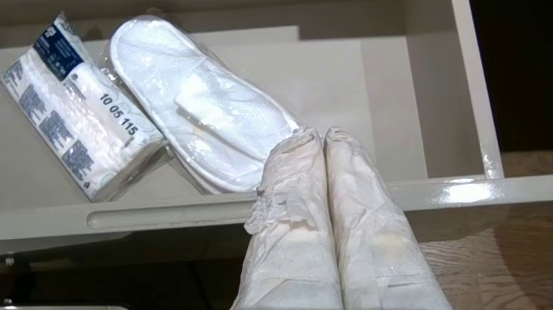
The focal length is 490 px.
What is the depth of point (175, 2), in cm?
57.3
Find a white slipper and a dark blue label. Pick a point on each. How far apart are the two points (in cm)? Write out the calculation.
White slipper: at (222, 122), depth ≈ 50.2 cm
Dark blue label: at (61, 58), depth ≈ 53.3 cm
Offset across the image ≈ 19.6 cm
Depth offset = 53.3 - 50.2 = 3.1 cm
Distance = sqrt(offset across the image^2 + depth offset^2) = sqrt(19.6^2 + 3.1^2) = 19.8 cm
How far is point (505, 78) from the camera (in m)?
0.99
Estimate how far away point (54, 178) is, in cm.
53.6
